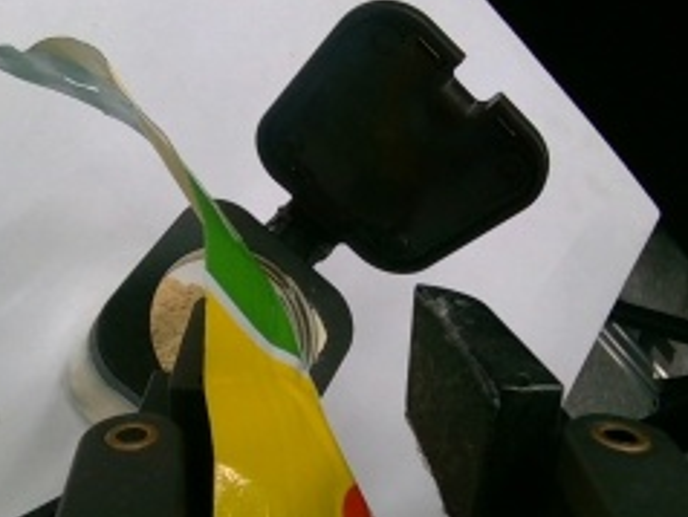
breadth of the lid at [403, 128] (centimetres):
7.1
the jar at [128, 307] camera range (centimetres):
19.2
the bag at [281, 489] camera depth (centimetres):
8.0
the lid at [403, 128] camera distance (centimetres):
17.8
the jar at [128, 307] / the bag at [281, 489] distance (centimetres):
12.4
